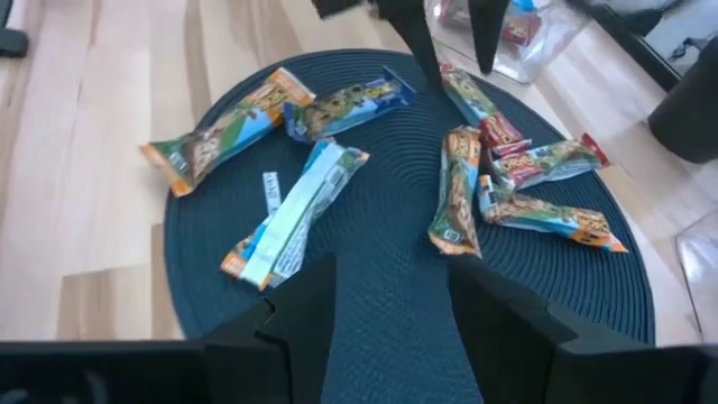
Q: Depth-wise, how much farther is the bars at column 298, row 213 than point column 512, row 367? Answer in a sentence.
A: The gap is 158 mm.
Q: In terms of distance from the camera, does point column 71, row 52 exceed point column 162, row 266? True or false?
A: True
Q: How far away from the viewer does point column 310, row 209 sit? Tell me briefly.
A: Around 234 mm.
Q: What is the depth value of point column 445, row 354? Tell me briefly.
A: Roughly 225 mm.
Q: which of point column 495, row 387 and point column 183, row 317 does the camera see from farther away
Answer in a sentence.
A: It's point column 183, row 317.
